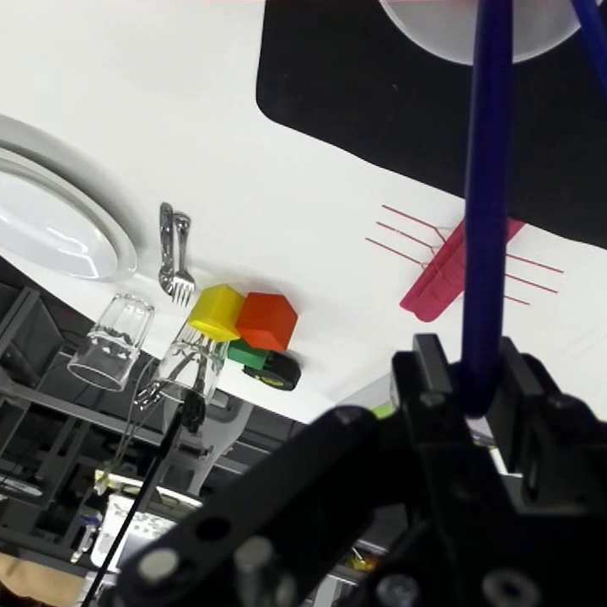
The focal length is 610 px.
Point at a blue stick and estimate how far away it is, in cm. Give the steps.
Pixel: (491, 74)
Edges: (465, 207), (507, 208)
Span in the image = √((507 − 465)² + (208 − 207)²) = 42 px
Real span ≈ 1.0 cm
Distance = focal length × real span ÷ span in the image = 610 × 1.0 ÷ 42 = 14.5 cm
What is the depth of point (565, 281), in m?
0.536
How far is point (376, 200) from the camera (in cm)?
51.3
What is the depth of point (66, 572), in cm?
243.8
